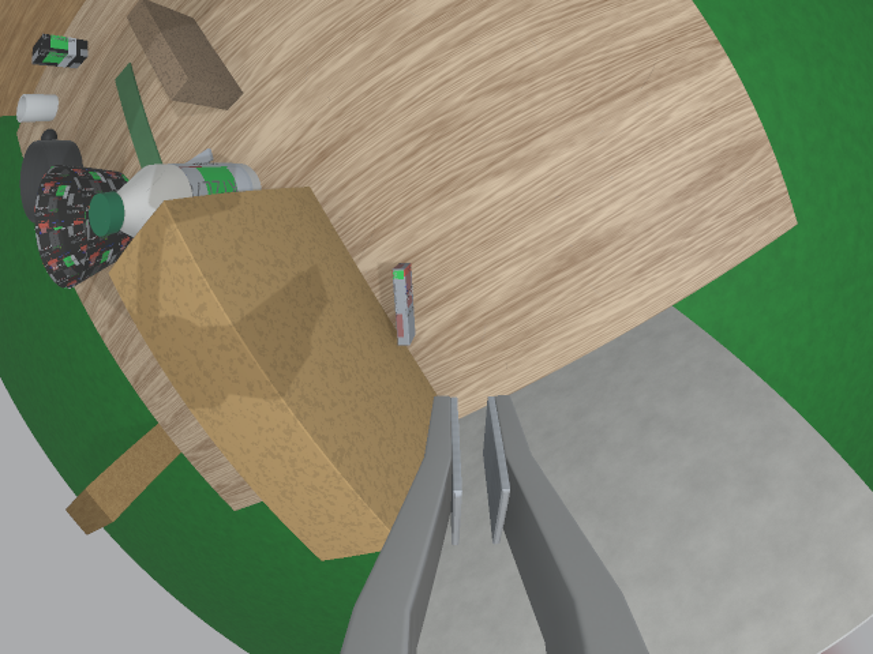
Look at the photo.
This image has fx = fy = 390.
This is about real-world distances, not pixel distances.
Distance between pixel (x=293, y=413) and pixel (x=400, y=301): 0.160 m
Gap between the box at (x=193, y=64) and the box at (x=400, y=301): 0.241 m
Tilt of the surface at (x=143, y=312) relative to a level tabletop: 0°
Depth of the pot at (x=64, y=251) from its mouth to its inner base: 0.090 m
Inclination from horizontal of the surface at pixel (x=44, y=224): 82°
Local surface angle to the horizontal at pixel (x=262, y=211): 90°
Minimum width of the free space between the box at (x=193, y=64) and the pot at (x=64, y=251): 0.154 m
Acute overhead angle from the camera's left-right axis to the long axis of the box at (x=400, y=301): 88°
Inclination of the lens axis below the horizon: 68°
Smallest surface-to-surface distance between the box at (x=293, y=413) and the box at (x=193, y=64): 0.127 m
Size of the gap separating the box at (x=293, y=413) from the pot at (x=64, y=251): 0.174 m
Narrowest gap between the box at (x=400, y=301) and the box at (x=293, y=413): 0.005 m
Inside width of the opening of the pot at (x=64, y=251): 0.146 m
